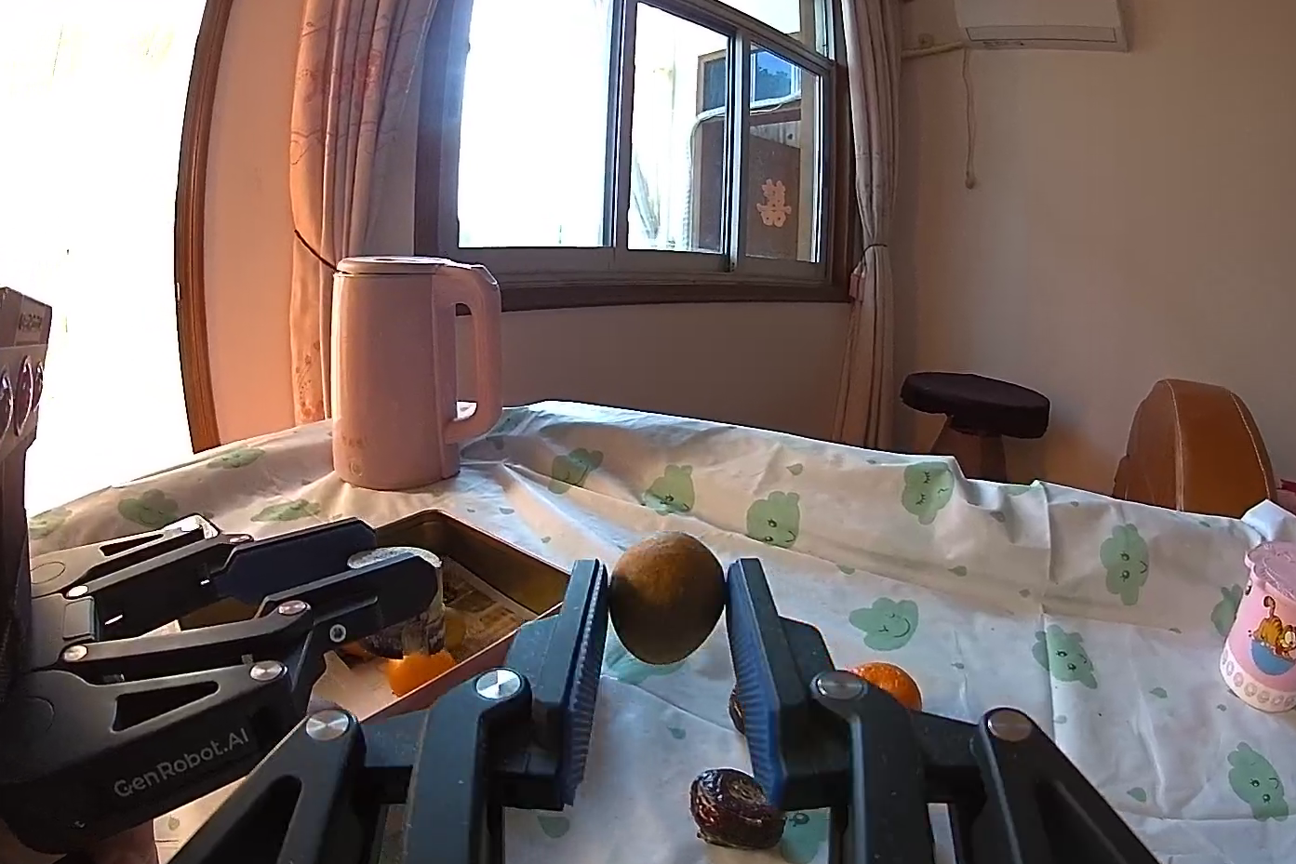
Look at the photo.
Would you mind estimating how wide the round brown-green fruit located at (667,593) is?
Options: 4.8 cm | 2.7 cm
2.7 cm

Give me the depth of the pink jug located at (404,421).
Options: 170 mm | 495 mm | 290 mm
495 mm

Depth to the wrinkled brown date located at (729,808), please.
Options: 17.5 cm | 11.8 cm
17.5 cm

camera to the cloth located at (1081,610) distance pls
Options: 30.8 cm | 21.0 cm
30.8 cm

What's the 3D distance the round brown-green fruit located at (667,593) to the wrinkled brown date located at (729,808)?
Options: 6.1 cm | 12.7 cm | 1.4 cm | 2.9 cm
12.7 cm

